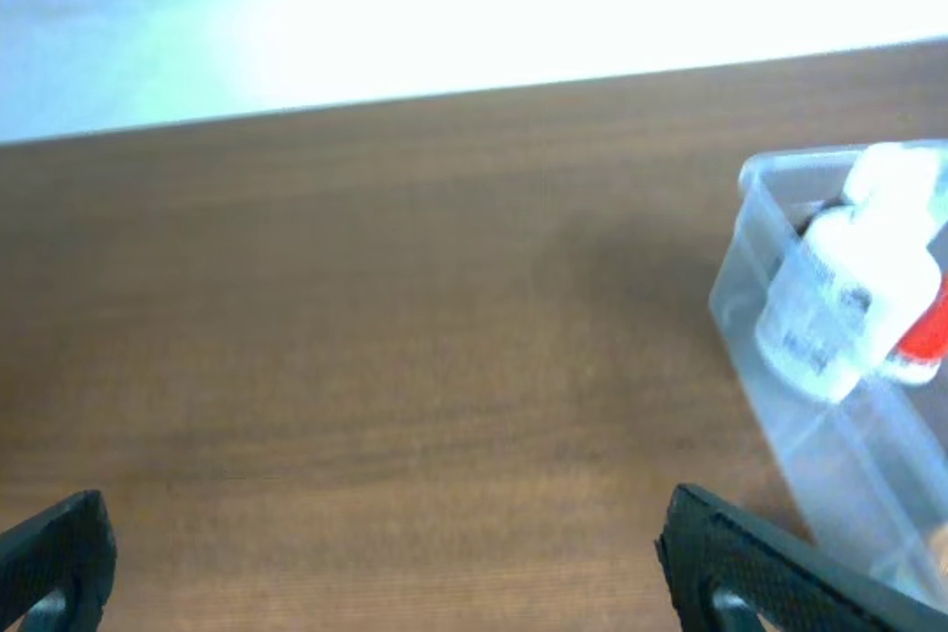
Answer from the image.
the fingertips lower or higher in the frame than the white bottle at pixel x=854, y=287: lower
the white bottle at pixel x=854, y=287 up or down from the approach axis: down
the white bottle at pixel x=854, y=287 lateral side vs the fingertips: right
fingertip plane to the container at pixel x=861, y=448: 12.4cm
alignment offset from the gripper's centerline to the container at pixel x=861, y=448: 20.3cm right and 8.6cm down
